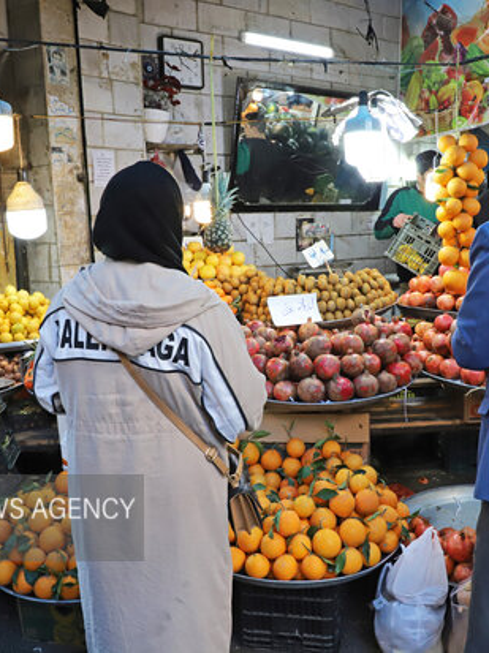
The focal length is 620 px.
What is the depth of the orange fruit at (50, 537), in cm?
264.1
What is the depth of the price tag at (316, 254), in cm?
496.5
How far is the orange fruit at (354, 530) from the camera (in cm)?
258.4
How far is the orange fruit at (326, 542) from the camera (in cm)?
252.7
